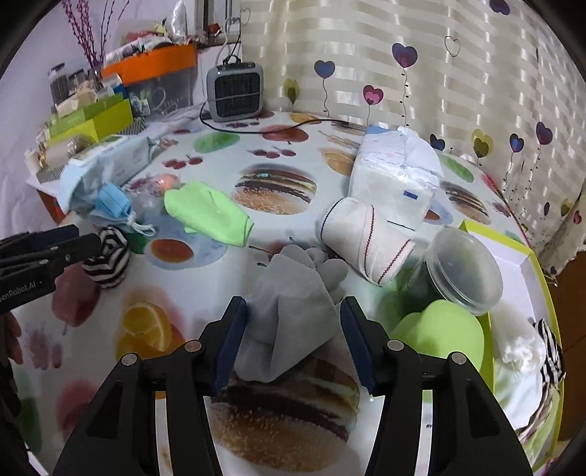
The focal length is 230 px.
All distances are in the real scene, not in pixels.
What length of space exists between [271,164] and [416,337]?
0.263 metres

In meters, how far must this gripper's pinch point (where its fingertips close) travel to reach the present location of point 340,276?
0.037

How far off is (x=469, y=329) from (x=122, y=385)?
0.505ft

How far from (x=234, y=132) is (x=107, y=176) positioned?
0.238m

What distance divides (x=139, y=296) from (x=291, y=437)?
0.504ft

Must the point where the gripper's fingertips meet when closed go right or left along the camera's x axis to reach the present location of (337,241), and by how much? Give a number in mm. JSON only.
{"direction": "right", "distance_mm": 34}

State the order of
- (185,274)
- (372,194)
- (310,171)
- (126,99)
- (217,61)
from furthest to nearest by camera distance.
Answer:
(217,61) > (126,99) > (310,171) > (372,194) > (185,274)

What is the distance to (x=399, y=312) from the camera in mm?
156

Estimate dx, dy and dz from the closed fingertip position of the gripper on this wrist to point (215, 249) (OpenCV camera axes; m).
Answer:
(-0.067, -0.033, 0.058)

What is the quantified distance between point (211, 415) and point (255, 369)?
0.152ft

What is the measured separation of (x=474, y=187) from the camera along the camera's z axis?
1.029ft

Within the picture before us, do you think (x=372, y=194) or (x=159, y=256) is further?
(x=372, y=194)

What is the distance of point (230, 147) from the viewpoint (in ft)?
1.058

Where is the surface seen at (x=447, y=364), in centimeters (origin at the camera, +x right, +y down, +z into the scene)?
(5.8, 4.4, 6.0)

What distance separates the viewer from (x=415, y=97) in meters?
0.384

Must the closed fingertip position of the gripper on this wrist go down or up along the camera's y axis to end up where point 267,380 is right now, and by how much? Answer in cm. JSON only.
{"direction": "down", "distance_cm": 3.8}

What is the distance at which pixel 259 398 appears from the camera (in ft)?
0.372

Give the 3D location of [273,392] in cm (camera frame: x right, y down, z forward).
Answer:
(-1.1, 9.0, 11.7)

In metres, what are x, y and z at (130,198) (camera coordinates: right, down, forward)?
(-0.167, -0.049, 0.187)

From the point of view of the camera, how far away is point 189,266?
0.573ft

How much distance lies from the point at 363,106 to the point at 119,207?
19.93 inches

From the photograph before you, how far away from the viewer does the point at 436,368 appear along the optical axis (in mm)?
62

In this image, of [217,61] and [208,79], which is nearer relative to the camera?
[208,79]

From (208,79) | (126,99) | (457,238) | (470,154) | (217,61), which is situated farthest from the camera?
(217,61)

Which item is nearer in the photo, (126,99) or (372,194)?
(372,194)

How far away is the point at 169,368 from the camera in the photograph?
60mm

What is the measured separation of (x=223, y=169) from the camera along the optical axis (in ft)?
0.902
